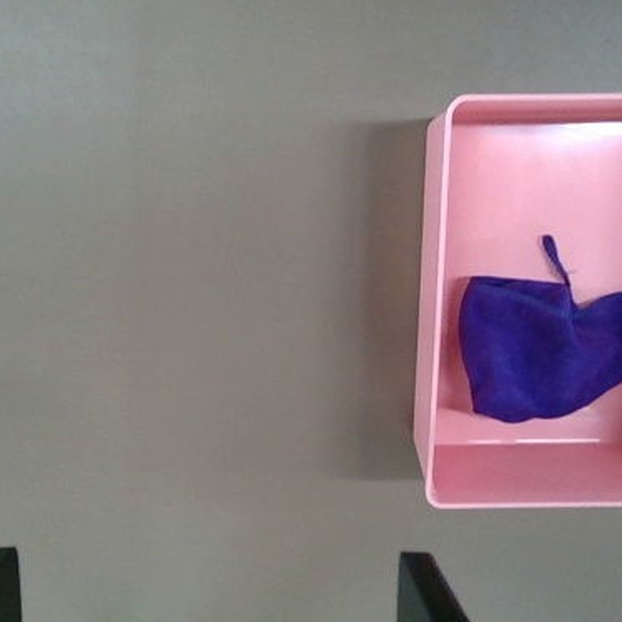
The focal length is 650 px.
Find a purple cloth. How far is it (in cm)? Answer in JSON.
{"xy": [541, 355], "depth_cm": 55.0}
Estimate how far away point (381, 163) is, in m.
0.552
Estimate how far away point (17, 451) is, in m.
0.634
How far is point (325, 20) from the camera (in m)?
0.524
